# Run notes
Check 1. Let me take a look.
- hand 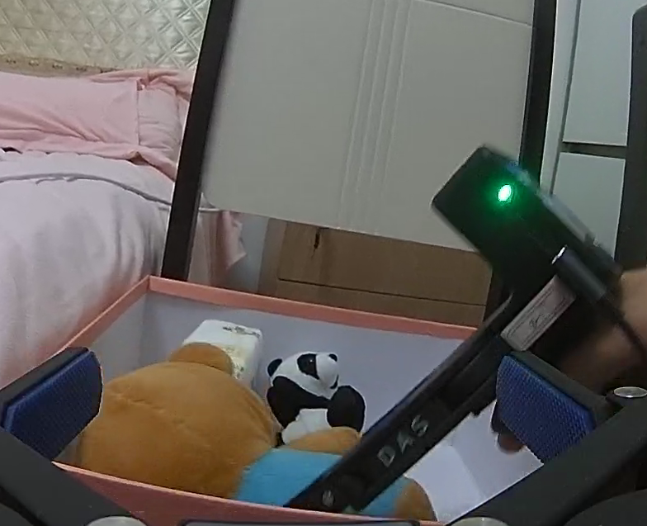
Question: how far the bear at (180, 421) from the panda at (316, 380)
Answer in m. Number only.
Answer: 0.200

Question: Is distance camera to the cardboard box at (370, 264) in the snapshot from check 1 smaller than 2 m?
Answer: Yep.

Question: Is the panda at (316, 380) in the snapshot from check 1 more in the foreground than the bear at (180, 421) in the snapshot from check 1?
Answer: Nope.

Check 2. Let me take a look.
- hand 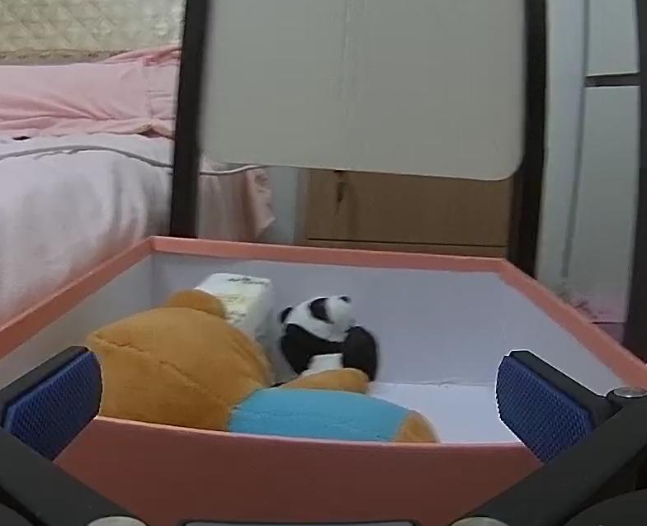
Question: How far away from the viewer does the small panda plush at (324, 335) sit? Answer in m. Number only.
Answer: 0.464

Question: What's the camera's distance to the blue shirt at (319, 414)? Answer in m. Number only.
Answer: 0.282

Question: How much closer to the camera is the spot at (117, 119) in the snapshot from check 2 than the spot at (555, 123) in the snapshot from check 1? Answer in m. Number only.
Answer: 0.572

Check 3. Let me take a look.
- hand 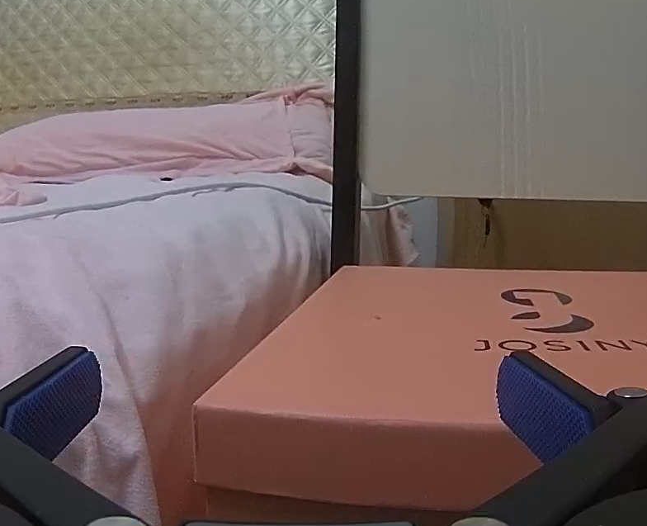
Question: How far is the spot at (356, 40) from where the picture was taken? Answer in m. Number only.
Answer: 0.540

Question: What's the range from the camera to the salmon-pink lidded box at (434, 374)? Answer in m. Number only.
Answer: 0.242

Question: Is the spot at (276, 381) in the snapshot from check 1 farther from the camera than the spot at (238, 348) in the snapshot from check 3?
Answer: Yep.

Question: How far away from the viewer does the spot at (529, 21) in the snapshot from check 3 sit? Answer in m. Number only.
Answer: 0.508

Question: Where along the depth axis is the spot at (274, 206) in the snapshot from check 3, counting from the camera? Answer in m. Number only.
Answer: 0.560

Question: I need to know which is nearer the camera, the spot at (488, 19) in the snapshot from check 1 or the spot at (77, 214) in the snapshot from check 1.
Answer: spot at (77, 214) in the snapshot from check 1

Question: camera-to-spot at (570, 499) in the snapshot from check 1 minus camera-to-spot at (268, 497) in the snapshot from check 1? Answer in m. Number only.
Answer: -0.217

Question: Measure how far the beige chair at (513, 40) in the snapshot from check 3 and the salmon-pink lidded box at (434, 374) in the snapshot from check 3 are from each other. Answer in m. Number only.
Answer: 0.386

